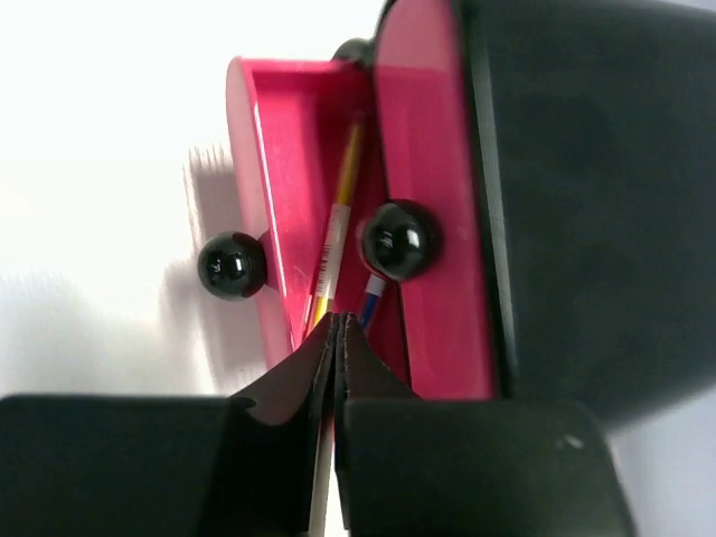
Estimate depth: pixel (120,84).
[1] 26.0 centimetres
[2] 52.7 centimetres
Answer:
[1]
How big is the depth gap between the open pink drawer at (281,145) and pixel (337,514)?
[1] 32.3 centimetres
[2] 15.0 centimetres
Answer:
[2]
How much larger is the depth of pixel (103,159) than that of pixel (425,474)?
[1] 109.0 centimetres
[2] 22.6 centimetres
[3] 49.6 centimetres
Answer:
[2]
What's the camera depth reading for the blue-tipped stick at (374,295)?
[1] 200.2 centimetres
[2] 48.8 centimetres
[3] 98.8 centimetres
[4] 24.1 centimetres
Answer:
[4]
